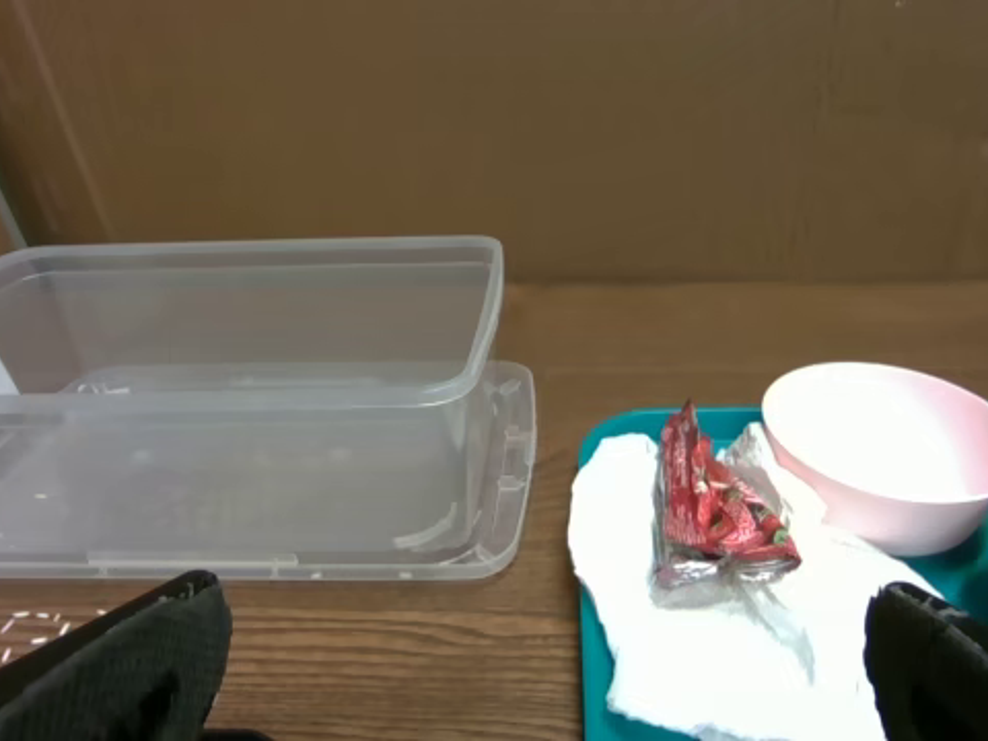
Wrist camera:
### Before grasping, in my camera's picture, do I need to go up or down to point straight at the white napkin at pixel (717, 676)? Use a full sentence.
Judging by the wrist camera, the tool tip reaches alignment with the white napkin at pixel (717, 676) by moving down.

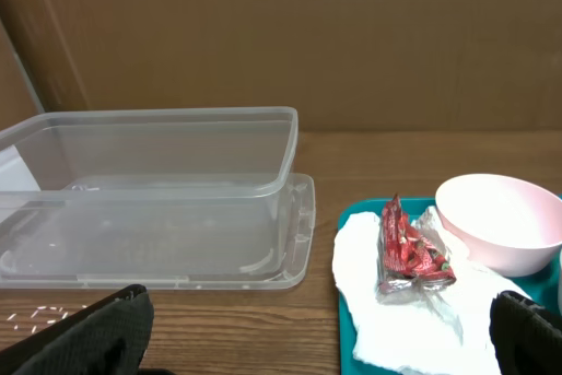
### Before grasping, in my camera's picture, do I need to go up or down to point straight at the white napkin at pixel (425, 337)? Use a full sentence.
Judging by the wrist camera, the tool tip reaches alignment with the white napkin at pixel (425, 337) by moving down.

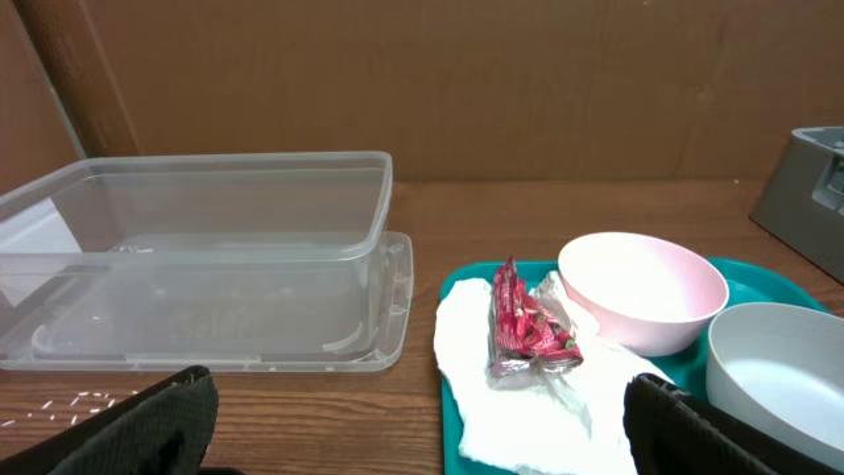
### Before grasping, in my camera's picture, do I need to go up or down to point straight at the white napkin at pixel (570, 407)? Use a full sentence.
Judging by the wrist camera, the tool tip reaches alignment with the white napkin at pixel (570, 407) by moving down.

